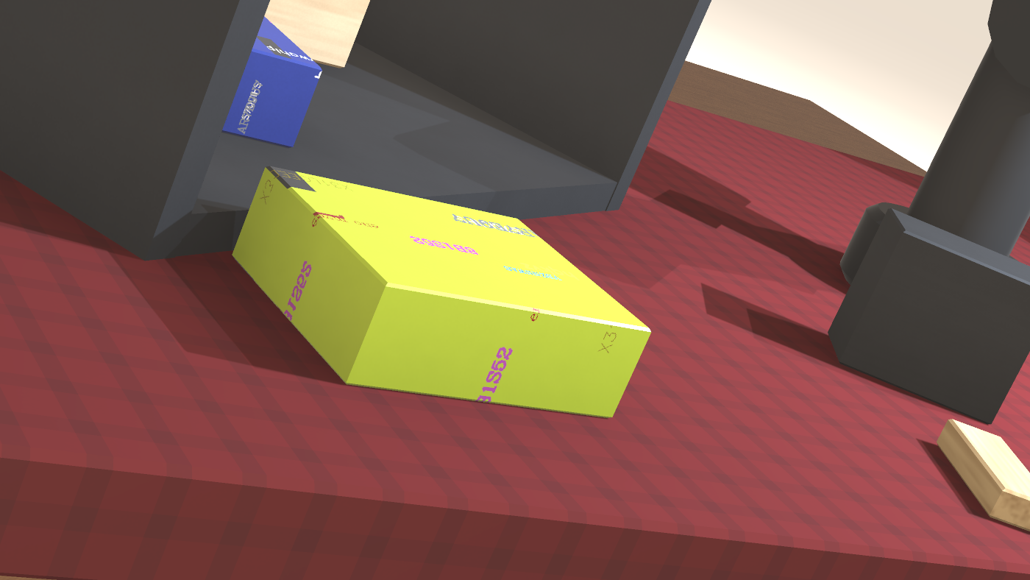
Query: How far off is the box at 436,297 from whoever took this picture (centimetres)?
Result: I'd estimate 45.0 cm.
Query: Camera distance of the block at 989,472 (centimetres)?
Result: 56.9 cm or so.
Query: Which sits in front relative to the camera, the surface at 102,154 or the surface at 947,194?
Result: Closer: the surface at 102,154
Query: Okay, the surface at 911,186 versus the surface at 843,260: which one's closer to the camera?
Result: The surface at 843,260, it seems.
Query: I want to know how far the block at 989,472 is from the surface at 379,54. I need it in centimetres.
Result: ~33.7 cm
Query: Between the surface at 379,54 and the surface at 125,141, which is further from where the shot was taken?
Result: It would be the surface at 379,54.
